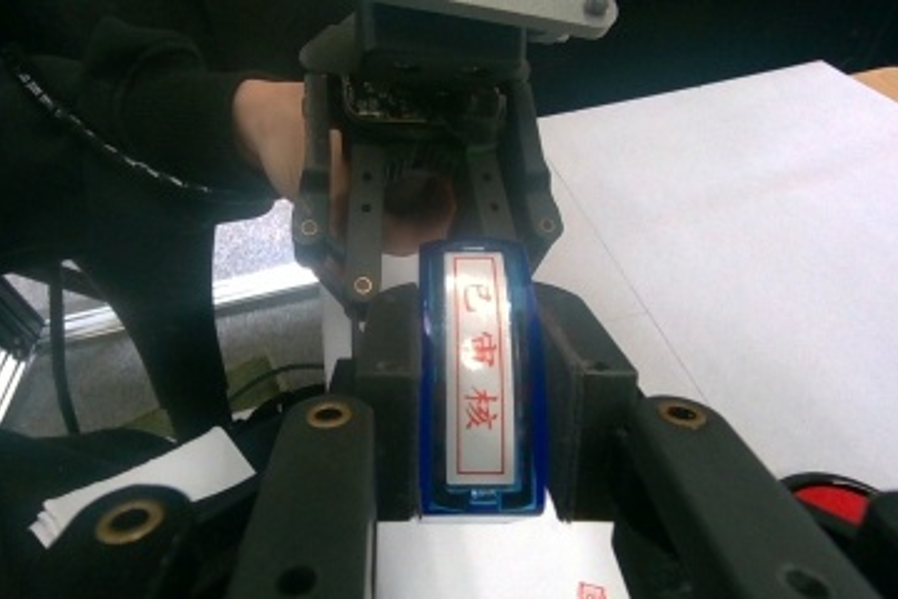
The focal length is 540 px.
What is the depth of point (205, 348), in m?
0.47
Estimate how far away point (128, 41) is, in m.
0.26
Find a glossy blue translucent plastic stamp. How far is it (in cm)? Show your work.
Location: (485, 368)
Edge pixels: (482, 243), (482, 515)
Size in the image = 515 − 243 = 272 px
Actual size ≈ 4.4 cm
Distance from the camera = focal length × actual size / size in the image = 540 × 4.4 / 272 = 8.7 cm
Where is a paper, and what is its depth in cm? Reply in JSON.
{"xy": [205, 467], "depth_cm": 31.5}
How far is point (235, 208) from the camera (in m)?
0.28
